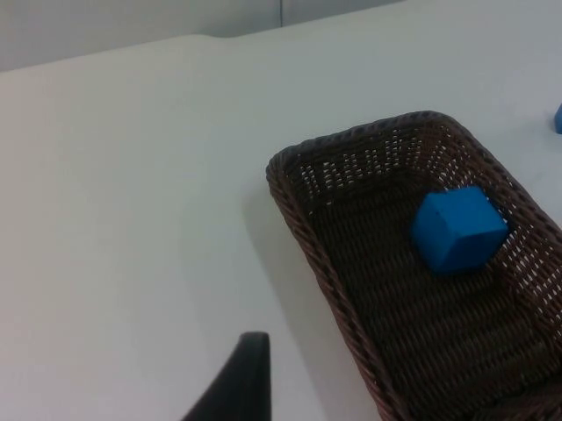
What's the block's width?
7.2 cm
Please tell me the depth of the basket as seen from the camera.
42.4 cm
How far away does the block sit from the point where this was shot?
43.1 cm
